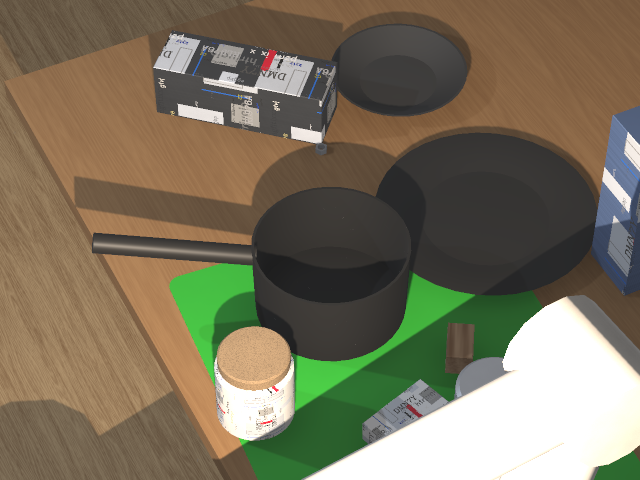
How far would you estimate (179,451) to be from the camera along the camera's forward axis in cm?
277.9

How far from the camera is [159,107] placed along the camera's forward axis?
2.301 m

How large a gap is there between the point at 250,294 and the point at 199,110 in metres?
0.282

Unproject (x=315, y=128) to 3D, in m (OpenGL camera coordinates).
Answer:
(-0.005, 0.131, -2.252)

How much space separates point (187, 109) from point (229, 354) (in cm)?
45.4

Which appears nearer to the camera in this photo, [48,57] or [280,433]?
[280,433]

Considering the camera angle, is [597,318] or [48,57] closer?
[597,318]

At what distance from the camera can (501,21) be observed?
242.0cm

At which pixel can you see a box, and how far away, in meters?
(246, 87), 2.235 meters

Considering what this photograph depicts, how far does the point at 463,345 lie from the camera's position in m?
2.027

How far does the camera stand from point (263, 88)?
2230 millimetres

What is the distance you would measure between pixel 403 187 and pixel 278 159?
0.512ft

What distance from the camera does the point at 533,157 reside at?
7.348 ft

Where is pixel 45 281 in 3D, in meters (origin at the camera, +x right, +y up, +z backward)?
(-0.428, -0.065, -2.998)

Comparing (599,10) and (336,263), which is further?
(599,10)

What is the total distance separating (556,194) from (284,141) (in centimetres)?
32.8

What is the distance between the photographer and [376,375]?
6.684ft

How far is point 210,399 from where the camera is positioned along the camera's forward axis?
2016 millimetres
